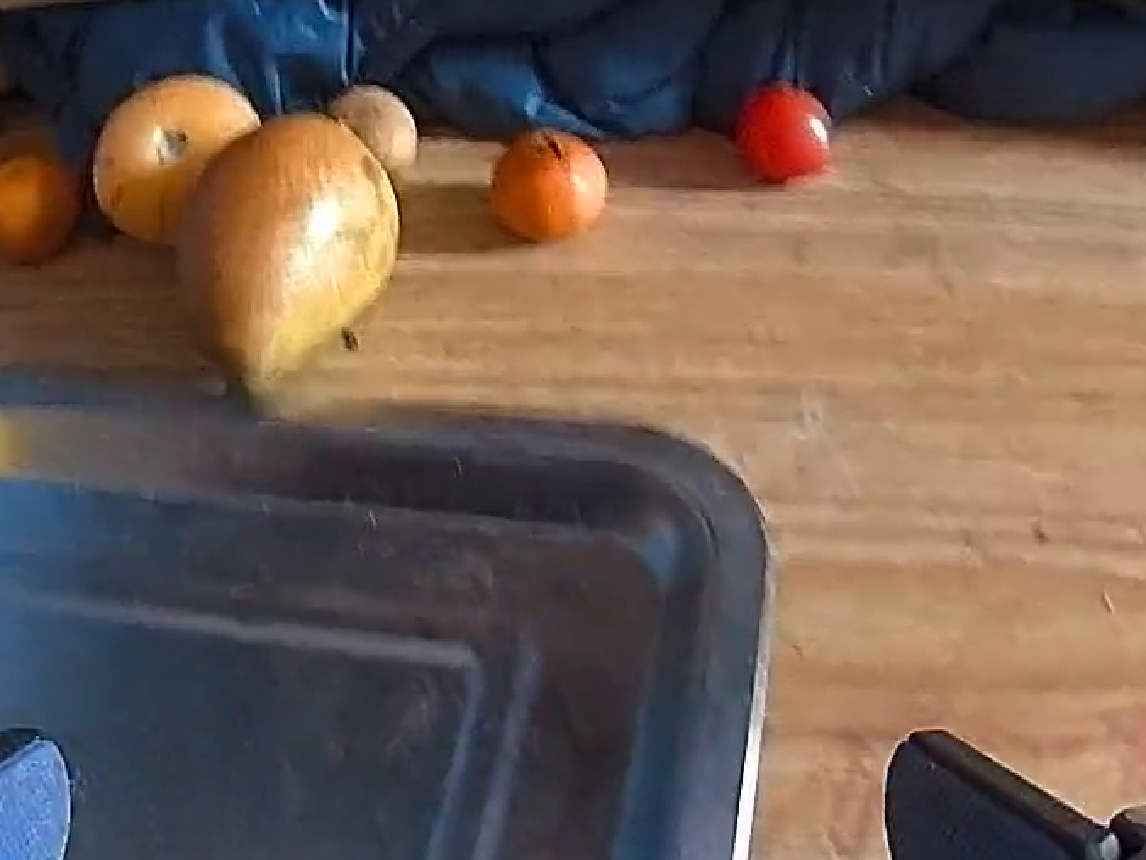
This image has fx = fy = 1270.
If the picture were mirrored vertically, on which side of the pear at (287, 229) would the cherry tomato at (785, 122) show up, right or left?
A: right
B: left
A
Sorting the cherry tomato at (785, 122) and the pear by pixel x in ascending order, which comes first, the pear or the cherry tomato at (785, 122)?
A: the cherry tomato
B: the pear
B
